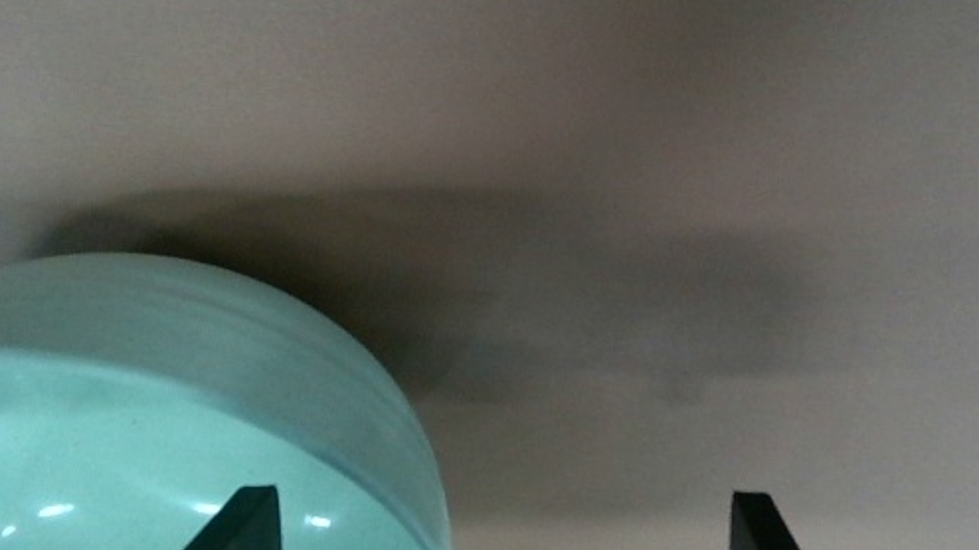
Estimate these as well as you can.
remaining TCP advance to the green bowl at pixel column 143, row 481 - 0.04 m
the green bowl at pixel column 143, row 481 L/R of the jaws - Left
